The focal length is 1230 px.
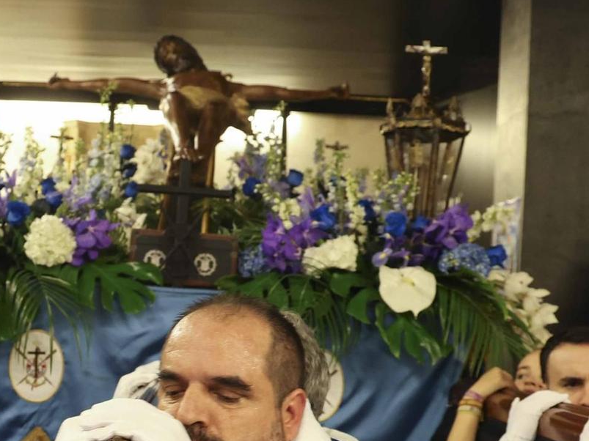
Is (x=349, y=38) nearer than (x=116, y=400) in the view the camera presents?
No

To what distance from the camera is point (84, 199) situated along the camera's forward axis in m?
4.04

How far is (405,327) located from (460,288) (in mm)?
232

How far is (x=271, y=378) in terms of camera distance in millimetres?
2019

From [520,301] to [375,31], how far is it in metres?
7.03

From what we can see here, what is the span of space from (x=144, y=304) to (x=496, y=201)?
8.66 feet

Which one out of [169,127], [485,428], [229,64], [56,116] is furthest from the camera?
[56,116]

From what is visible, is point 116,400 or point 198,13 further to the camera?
point 198,13

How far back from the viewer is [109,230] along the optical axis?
4029mm

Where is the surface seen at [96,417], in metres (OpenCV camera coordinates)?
(-0.27, 0.27, 1.64)

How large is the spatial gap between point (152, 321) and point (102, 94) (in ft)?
3.45

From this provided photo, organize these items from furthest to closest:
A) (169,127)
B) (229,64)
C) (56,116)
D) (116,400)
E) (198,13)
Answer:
(56,116)
(229,64)
(198,13)
(169,127)
(116,400)

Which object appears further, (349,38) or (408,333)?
(349,38)

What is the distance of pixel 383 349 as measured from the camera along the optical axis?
4028 millimetres

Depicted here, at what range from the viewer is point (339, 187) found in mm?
4145

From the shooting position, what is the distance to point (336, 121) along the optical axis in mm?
15710

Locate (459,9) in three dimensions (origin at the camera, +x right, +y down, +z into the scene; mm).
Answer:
(1290, -1665, 10228)

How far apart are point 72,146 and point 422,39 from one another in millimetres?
7080

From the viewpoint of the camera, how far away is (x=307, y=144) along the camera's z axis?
15.8 meters

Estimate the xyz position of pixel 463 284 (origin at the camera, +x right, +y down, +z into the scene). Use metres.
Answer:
(0.54, 0.21, 4.05)

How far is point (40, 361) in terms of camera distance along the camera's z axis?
399 cm

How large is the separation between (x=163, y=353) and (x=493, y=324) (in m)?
2.11

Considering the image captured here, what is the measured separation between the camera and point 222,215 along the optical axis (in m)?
4.45
